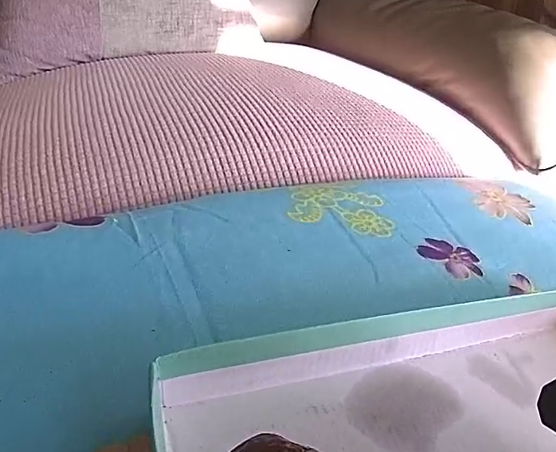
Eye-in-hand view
**How far back from the lens is the point at x=148, y=259?
a. 43.4 cm
b. 100.6 cm
c. 66.0 cm
d. 28.5 cm**
d.

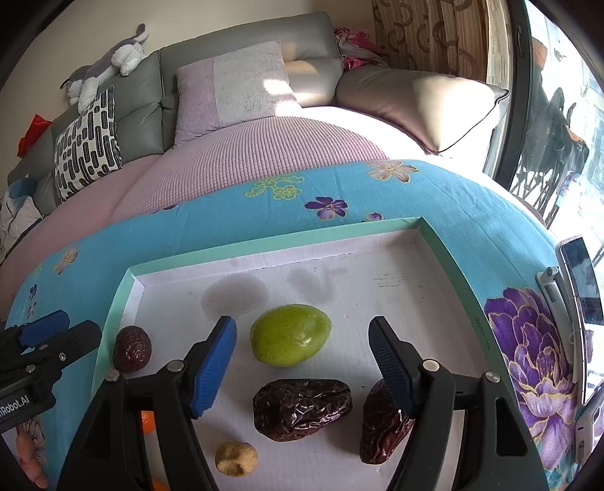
**How far back from the lens is the point at x=407, y=334?
a. 7.4 cm
b. 14.9 cm**
b.

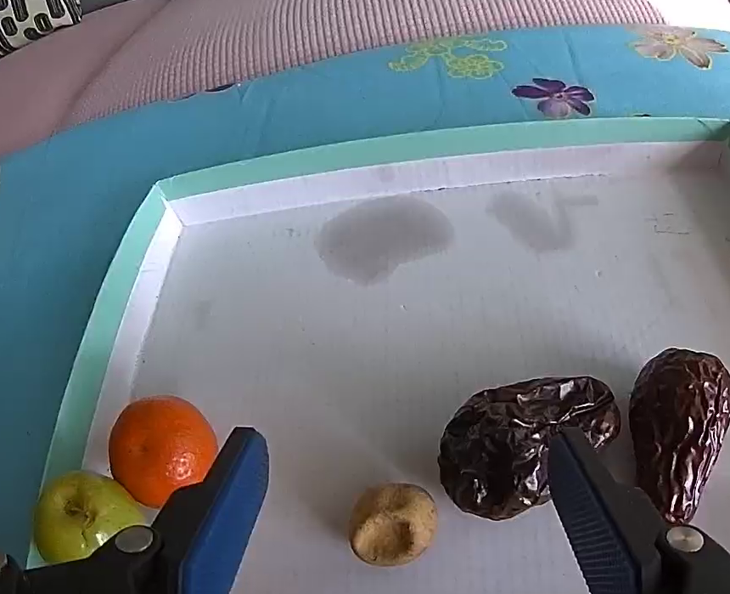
**How far back from the lens is the point at x=166, y=129?
a. 68.7 cm
b. 34.5 cm
c. 136.9 cm
d. 17.3 cm**
b.

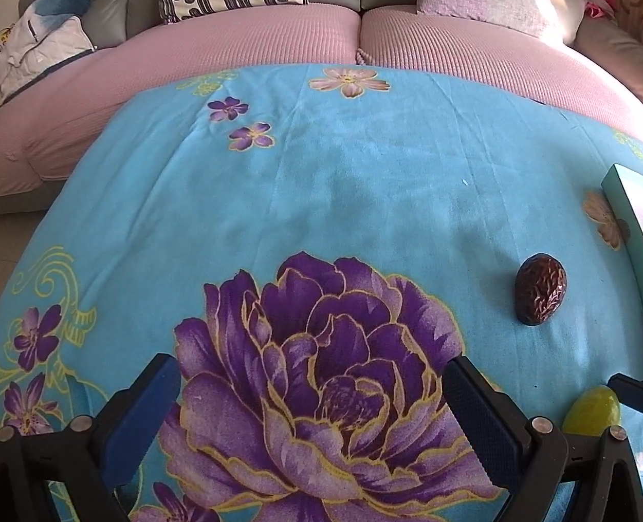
**How far back from the lens is the point at x=115, y=217?
a. 20.9 cm
b. 67.0 cm
c. 37.4 cm**
a.

